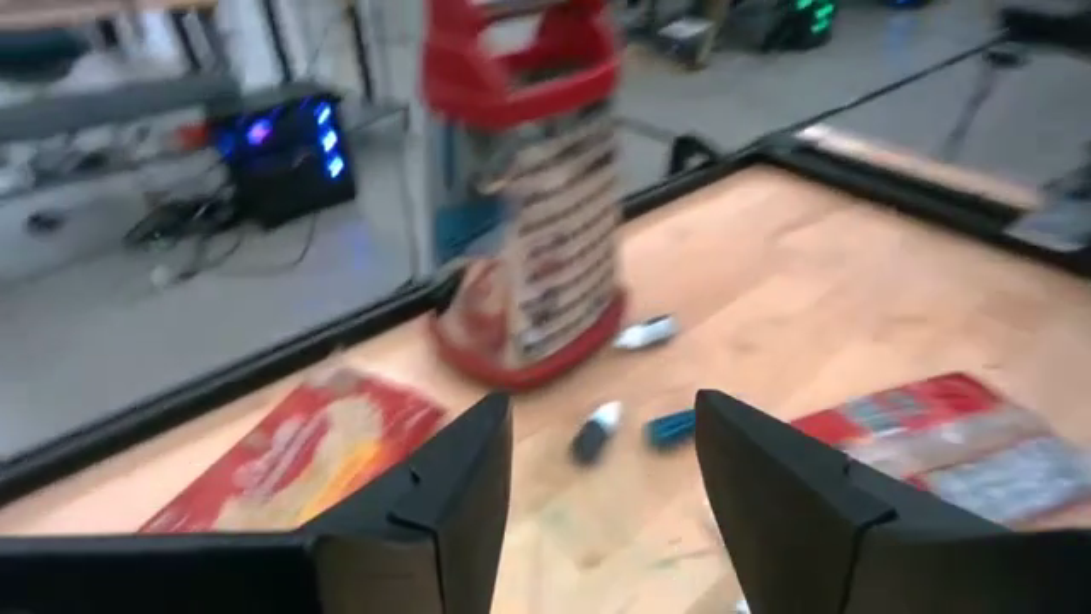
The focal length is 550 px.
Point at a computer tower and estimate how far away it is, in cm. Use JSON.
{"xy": [280, 152], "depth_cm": 224.9}
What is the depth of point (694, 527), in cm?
31.4
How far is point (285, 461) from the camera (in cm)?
33.4
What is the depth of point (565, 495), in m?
0.332
